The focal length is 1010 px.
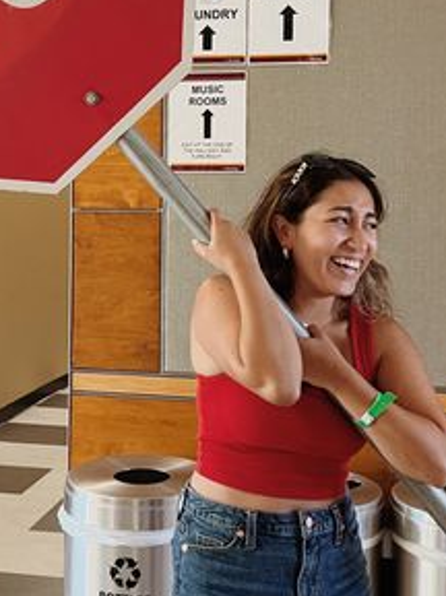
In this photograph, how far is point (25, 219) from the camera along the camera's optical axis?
7.10 metres

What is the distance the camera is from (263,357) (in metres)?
1.39

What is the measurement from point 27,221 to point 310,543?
5823mm

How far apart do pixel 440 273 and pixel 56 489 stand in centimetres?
305

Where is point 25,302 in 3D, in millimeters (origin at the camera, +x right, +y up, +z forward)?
(-1402, -27, 7173)

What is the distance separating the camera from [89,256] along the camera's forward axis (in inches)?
121

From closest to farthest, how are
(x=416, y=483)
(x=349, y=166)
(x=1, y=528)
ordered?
(x=416, y=483)
(x=349, y=166)
(x=1, y=528)

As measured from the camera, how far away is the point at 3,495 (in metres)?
5.19

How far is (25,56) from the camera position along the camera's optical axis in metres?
0.88

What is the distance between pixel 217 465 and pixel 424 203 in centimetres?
148

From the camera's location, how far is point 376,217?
65.3 inches

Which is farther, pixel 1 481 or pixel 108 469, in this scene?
pixel 1 481

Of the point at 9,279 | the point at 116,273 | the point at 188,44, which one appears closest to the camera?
the point at 188,44

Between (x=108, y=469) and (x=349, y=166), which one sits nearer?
(x=349, y=166)

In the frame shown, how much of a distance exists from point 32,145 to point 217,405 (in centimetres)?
80

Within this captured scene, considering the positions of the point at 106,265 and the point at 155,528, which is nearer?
the point at 155,528

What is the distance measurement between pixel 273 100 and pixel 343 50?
0.80ft

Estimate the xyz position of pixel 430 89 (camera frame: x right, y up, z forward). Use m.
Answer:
(0.58, 0.59, 2.84)

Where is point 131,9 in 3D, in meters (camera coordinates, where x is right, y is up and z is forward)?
(-0.08, 0.25, 0.86)

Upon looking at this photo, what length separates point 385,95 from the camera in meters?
2.86

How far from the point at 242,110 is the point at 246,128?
0.06 m

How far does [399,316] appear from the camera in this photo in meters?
2.92

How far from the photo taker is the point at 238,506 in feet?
5.23
